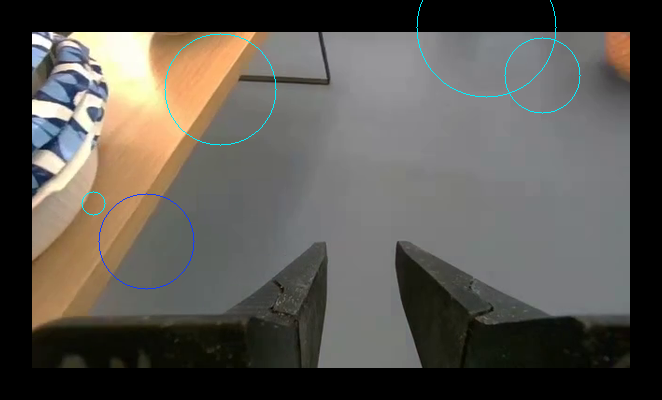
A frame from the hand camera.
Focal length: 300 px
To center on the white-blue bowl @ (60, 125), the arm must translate left.
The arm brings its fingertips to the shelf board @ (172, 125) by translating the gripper 12 centimeters left, 4 centimeters up and 11 centimeters forward.
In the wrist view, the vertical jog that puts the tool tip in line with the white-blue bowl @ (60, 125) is 4 centimeters up.
